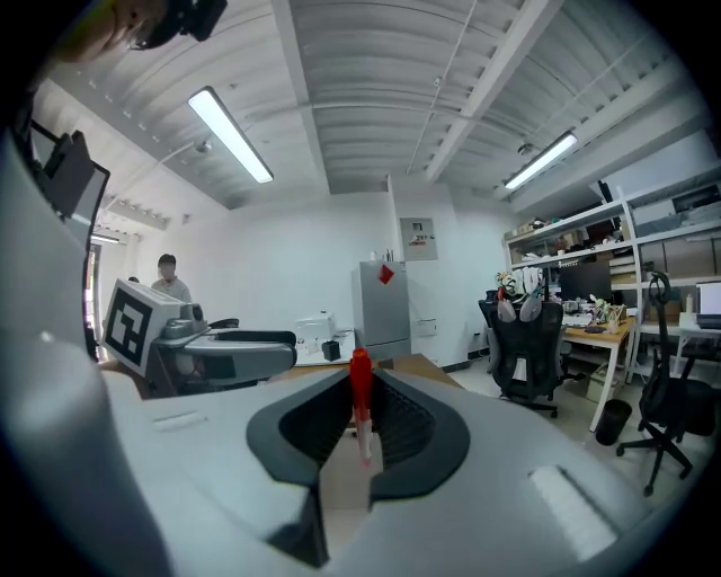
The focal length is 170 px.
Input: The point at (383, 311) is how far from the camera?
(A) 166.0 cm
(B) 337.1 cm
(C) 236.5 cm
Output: A
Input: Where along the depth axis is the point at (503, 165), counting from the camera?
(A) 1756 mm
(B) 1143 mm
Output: A
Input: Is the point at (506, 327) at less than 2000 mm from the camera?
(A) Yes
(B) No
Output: A
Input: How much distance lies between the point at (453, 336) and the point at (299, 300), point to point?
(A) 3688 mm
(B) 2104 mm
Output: B
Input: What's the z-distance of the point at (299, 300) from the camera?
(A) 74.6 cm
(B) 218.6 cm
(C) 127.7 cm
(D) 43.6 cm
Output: B
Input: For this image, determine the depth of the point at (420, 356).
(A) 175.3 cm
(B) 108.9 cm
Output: B
